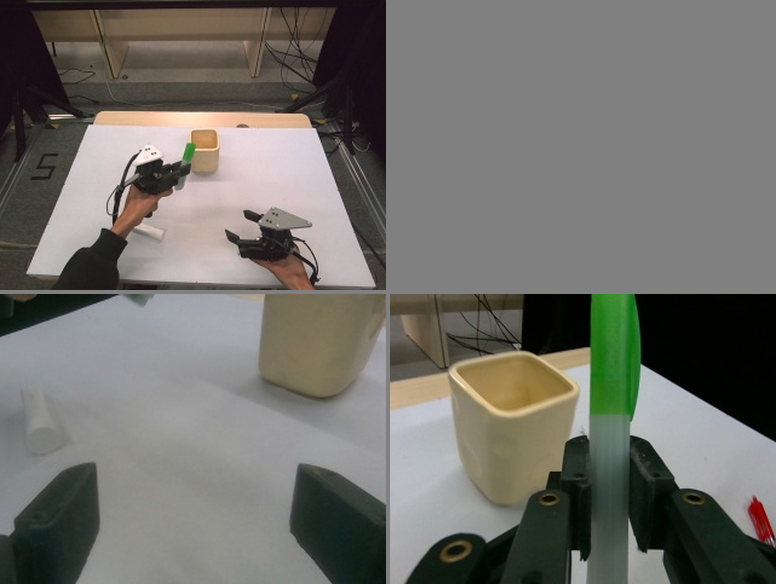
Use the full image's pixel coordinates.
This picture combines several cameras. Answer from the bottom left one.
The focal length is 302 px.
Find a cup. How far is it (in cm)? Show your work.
Location: (318, 342)
Endpoints: (260, 346), (374, 346)
Apparent size = 374 - 260 = 114 px
True size: about 9.6 cm
Distance = focal length * true size / apparent size = 302 * 9.6 / 114 = 25.4 cm
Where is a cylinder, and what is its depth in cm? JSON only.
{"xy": [41, 423], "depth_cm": 25.0}
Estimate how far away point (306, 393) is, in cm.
27.9
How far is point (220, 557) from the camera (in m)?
0.178
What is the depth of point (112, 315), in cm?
47.9
